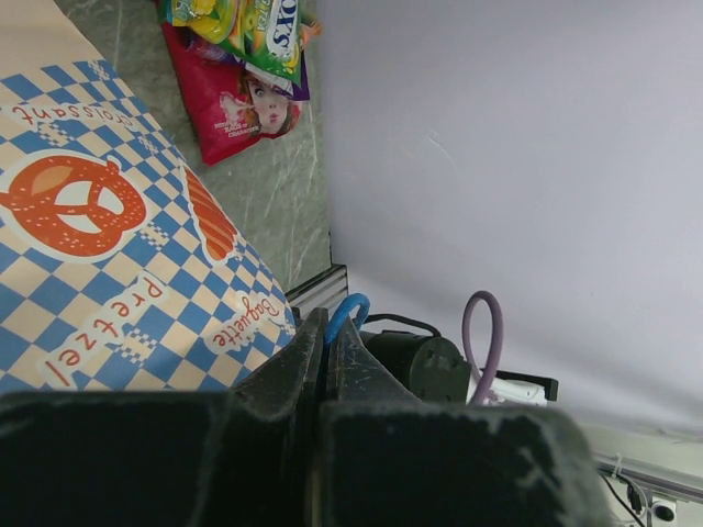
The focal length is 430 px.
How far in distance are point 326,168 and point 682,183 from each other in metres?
0.591

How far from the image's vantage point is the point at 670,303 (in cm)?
69.5

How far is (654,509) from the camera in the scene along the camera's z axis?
2.358 feet

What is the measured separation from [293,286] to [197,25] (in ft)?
1.448

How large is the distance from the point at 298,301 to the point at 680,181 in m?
0.624

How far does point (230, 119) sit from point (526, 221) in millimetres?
512

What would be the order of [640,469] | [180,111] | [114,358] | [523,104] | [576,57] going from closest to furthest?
[114,358]
[180,111]
[576,57]
[523,104]
[640,469]

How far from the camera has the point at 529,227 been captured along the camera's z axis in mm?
740

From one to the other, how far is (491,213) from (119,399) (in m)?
0.778

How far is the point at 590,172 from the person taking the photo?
67.0 centimetres

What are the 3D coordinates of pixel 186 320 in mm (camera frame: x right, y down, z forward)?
(-72, 23, 188)

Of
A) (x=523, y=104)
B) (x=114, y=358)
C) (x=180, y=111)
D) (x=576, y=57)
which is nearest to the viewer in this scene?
(x=114, y=358)

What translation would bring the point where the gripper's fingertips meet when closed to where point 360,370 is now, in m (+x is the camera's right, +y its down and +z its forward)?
(0.001, 0.003, -0.057)

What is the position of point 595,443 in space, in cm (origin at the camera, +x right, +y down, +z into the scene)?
(45.9, 33.0, 79.5)

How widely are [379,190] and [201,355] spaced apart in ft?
2.242

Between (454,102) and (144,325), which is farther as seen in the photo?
(454,102)

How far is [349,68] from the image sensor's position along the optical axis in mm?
778

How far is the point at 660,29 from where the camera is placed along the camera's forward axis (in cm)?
57.4

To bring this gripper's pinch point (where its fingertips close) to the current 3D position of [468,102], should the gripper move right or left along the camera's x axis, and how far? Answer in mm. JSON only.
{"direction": "right", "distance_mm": 194}

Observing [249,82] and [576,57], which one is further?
[576,57]

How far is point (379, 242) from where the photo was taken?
870mm

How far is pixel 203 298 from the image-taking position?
196 millimetres

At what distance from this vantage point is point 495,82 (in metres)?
0.682

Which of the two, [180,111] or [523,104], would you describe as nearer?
[180,111]

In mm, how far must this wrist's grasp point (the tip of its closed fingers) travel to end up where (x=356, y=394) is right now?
70

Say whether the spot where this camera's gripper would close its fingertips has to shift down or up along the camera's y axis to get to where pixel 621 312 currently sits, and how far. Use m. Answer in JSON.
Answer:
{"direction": "down", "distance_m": 0.060}

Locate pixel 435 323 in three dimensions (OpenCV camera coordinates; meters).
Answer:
(0.175, 0.116, 0.885)
